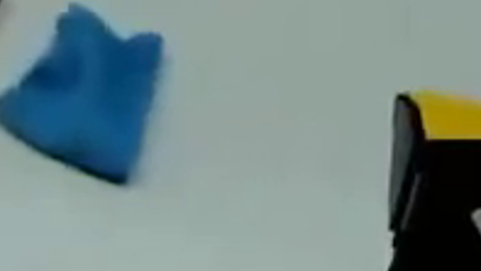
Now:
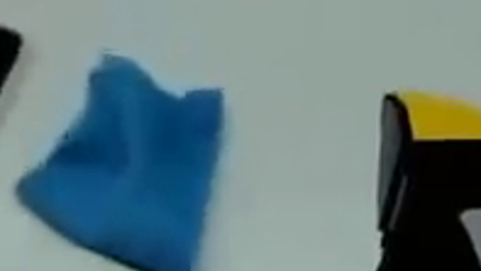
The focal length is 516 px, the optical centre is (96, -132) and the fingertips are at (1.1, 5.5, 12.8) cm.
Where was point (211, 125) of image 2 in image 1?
[150, 63]
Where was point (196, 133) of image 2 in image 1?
[139, 68]
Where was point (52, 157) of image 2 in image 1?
[24, 80]
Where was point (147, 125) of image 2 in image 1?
[101, 61]
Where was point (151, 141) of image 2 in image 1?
[103, 73]
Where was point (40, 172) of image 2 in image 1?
[13, 92]
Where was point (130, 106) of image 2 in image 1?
[88, 46]
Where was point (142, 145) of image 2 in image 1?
[96, 76]
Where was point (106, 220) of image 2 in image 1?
[63, 133]
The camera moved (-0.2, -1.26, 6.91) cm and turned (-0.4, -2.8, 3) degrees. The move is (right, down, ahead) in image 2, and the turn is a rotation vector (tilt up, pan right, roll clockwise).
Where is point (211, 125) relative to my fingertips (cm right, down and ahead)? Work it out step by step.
Same point in image 1: (150, 63)
Lens distortion: too large to triangulate
Depth ≈ 22.9 cm
Right of the camera ≈ 5.7 cm
Down from the camera ≈ 12.8 cm
Offset = (right, down, depth) - fingertips = (5.7, 12.8, 22.9) - (1.1, 5.5, 12.8) = (4.6, 7.3, 10.1) cm
Between the fingers? no
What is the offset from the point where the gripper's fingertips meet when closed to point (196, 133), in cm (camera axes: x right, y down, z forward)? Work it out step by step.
Same point in image 1: (139, 68)
Lens distortion: too large to triangulate
Depth ≈ 22.7 cm
Right of the camera ≈ 4.9 cm
Down from the camera ≈ 13.1 cm
Offset = (right, down, depth) - fingertips = (4.9, 13.1, 22.7) - (1.1, 5.5, 12.8) = (3.8, 7.6, 9.9) cm
Between the fingers? no
